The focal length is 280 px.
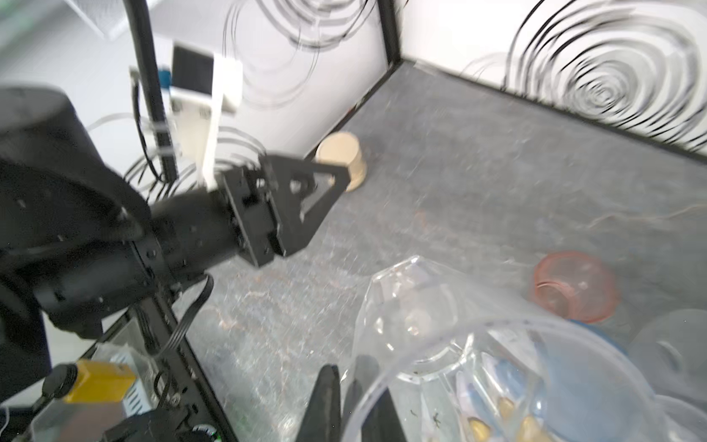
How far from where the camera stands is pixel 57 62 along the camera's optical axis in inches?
13.45

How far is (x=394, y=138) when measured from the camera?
0.577m

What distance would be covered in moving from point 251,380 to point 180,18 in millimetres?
513

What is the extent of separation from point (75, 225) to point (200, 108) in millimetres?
101

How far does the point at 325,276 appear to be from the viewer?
48.4 centimetres

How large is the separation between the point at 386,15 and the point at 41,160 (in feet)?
2.268

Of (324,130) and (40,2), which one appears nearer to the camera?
(40,2)

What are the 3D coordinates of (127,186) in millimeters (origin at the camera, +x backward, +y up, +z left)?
(-154, 18, 125)

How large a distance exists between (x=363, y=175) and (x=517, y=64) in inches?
14.02

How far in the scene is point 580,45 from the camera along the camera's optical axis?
45.8cm

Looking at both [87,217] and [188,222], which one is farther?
[188,222]

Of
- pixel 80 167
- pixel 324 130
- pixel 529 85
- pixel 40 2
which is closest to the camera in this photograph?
pixel 80 167

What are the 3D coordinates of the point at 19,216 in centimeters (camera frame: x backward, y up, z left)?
(-12.2, 0.2, 14.7)

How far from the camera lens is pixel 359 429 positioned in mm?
73

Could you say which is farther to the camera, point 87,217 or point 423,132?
point 423,132

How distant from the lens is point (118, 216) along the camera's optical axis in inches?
6.31

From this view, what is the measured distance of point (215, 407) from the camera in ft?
1.420

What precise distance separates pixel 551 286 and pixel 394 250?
220 millimetres

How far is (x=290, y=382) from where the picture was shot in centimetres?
42.2

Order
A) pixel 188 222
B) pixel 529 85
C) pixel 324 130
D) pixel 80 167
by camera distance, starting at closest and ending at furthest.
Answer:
pixel 80 167 < pixel 188 222 < pixel 529 85 < pixel 324 130

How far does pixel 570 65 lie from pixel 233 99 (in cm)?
56.0

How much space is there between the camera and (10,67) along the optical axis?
1.043ft

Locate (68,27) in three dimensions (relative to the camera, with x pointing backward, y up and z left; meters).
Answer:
(-0.333, 0.219, 0.345)
